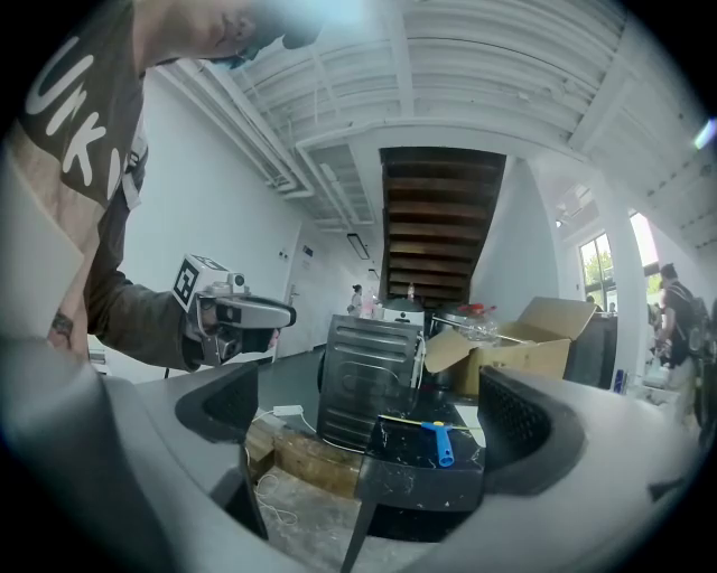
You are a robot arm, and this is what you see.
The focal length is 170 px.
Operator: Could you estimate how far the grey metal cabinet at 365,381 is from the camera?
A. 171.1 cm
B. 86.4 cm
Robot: B
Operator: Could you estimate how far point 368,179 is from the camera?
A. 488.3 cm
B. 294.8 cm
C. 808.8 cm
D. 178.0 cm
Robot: D
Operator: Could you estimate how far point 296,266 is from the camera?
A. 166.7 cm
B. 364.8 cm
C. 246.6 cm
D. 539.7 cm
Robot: C
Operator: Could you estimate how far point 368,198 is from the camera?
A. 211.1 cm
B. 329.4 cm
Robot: A
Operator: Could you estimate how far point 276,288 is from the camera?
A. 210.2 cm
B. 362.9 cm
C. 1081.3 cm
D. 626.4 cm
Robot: A
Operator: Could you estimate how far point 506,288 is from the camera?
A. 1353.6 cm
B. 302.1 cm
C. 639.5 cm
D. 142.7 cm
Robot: D
